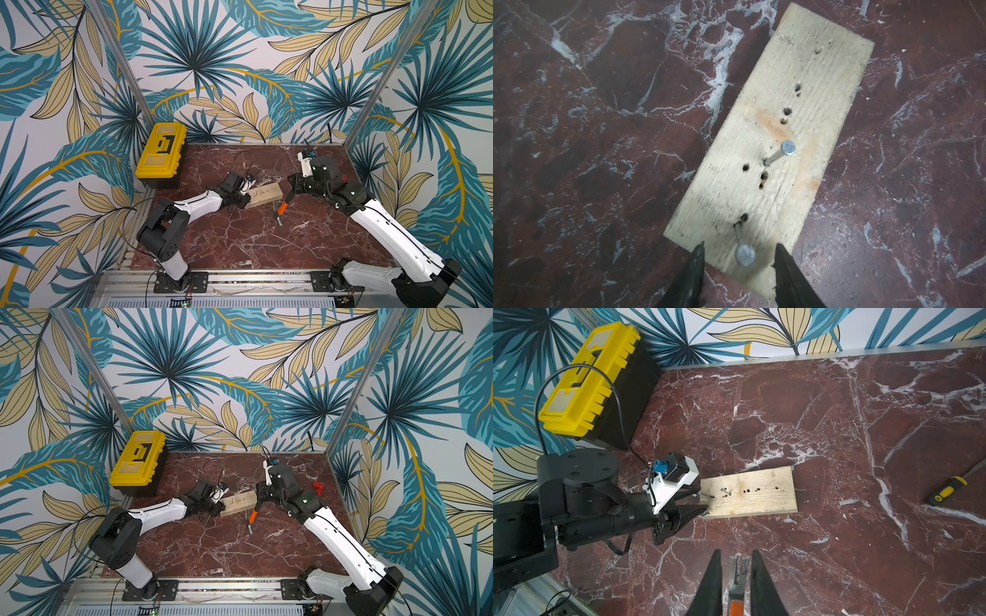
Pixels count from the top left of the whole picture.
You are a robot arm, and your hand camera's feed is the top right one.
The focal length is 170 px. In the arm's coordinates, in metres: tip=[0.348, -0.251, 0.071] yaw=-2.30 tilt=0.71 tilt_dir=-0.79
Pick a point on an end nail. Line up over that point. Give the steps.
End nail: at (745, 255)
Spot straight below the gripper: (739, 250)
Gap right in the picture ~ 0.001 m
Gap up in the picture ~ 0.005 m (measured parallel to the ground, though from here the point appears below the landing spot)
Picture right, in the arm's axes = (cos(yaw), sin(yaw)) = (cos(-2.30), sin(-2.30)) = (-0.666, -0.746)
Picture up, in the arm's axes = (-sin(yaw), cos(yaw)) = (0.746, -0.666)
Move = gap right * picture right + gap up * picture up = 0.001 * (-0.666, -0.746) + 0.005 * (0.746, -0.666) = (0.003, -0.004) m
Target = tip + move = (0.348, -0.251) + (0.003, -0.004) = (0.351, -0.255) m
Distance to move = sqrt(0.003**2 + (-0.004)**2) = 0.005 m
Lined up already (within 0.02 m)? 0.005 < 0.02, so yes
